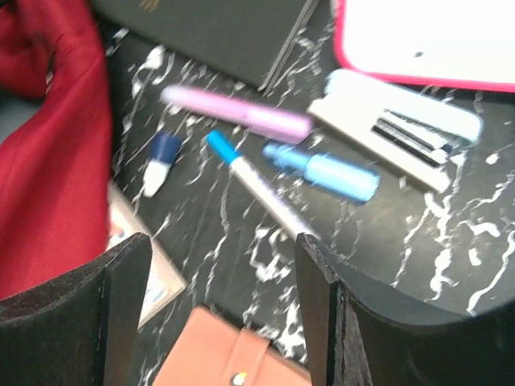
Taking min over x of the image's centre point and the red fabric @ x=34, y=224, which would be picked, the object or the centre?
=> the object
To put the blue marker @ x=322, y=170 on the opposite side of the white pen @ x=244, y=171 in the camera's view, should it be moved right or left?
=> left
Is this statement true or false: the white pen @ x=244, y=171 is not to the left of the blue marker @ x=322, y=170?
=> false
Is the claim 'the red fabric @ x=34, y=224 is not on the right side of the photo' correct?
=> yes
